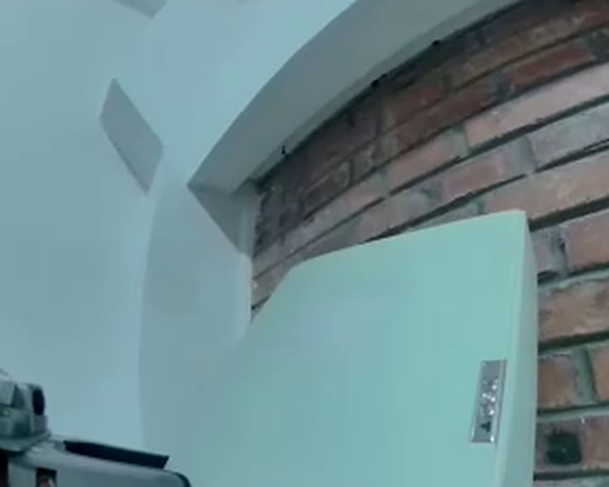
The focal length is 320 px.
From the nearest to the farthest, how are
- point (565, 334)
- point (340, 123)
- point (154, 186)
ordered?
point (565, 334) → point (340, 123) → point (154, 186)

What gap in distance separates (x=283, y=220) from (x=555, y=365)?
51.6 cm

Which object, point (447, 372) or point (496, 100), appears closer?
point (447, 372)

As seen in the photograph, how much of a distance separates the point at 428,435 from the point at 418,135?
0.400 meters

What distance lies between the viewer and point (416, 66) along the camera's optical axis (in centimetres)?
46.9

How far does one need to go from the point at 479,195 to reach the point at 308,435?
29.4 centimetres

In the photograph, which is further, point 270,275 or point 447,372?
point 270,275

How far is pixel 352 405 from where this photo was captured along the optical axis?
0.391ft

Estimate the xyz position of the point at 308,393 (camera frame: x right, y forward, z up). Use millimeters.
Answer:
(-1, 140, -67)

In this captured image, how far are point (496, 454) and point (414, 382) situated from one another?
43 millimetres

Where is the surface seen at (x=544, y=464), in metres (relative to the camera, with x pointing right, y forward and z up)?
(0.184, 0.162, -0.173)

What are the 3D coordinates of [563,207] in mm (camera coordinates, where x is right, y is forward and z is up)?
(223, 231, 48)

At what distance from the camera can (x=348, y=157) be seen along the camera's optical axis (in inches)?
20.55

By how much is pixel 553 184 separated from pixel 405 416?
27.2 centimetres

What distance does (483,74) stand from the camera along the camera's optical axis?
0.361 meters

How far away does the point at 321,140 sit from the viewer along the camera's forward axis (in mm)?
608

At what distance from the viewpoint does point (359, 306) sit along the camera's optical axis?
0.535 feet

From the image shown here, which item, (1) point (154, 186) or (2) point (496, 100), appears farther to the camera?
(1) point (154, 186)

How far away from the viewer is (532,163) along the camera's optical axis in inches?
10.69

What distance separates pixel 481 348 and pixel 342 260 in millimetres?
129

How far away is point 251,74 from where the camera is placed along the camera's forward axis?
1.792 ft

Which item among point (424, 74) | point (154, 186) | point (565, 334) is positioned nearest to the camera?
point (565, 334)

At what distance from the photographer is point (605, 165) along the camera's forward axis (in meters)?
0.209
